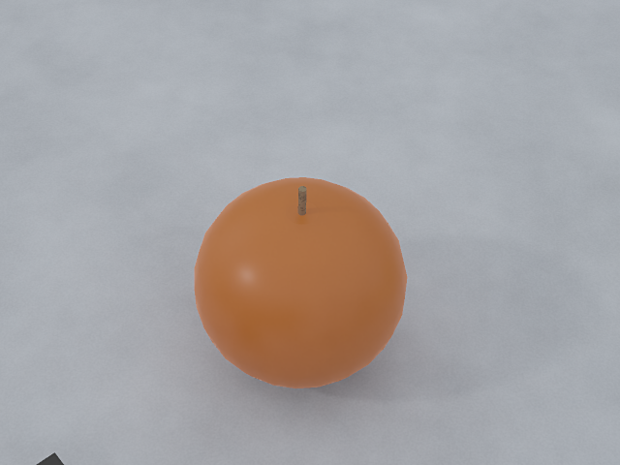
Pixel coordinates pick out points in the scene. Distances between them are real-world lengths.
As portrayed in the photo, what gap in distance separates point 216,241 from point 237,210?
12 mm

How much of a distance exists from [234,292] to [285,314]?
0.68 inches

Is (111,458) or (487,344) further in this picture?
(487,344)

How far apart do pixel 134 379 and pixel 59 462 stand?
54 mm

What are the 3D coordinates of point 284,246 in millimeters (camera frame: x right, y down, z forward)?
(-8, 4, 265)

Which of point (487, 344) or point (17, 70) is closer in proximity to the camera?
point (487, 344)

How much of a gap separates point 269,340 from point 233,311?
1.4 centimetres

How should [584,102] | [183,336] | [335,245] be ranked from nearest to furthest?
[335,245], [183,336], [584,102]

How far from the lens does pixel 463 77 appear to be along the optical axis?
0.432m

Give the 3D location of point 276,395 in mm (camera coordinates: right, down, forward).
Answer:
(-12, 56, 303)

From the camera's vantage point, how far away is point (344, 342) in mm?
268

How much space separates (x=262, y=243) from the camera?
26.7cm

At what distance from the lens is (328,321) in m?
0.263

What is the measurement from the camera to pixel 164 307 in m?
0.329

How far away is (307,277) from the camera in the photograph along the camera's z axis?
262mm

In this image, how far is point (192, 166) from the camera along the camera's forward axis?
0.383m

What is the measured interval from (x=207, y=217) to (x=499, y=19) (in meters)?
0.208

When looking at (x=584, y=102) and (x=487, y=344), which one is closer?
(x=487, y=344)

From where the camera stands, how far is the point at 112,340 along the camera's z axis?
0.318 meters

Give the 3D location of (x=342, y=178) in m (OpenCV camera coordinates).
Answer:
(0.014, -0.023, 0.380)

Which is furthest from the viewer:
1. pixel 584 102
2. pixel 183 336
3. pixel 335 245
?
pixel 584 102

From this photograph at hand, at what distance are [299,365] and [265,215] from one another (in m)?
0.047

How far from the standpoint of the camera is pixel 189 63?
43.6 cm
